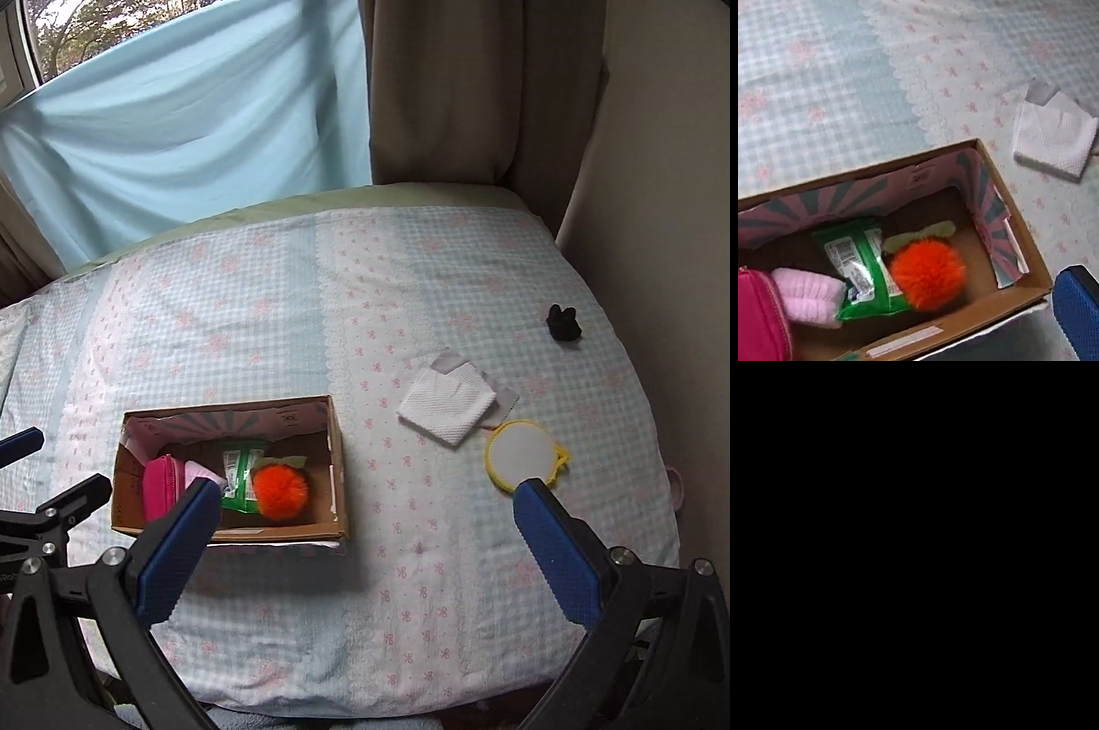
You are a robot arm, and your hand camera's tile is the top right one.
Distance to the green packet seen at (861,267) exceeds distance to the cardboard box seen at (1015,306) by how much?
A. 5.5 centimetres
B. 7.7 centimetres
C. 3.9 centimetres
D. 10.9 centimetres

A

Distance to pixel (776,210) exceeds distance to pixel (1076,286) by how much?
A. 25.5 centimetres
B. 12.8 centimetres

A

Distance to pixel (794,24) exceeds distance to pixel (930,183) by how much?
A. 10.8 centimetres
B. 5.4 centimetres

A

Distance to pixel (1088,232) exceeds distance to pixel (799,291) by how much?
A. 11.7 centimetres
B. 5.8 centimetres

A

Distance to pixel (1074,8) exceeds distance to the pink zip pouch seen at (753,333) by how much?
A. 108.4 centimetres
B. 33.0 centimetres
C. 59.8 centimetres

B

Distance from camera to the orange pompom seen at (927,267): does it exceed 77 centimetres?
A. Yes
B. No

B

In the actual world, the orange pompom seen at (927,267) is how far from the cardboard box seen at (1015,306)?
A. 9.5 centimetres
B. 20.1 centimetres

A

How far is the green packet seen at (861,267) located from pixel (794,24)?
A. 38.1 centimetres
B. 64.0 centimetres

A

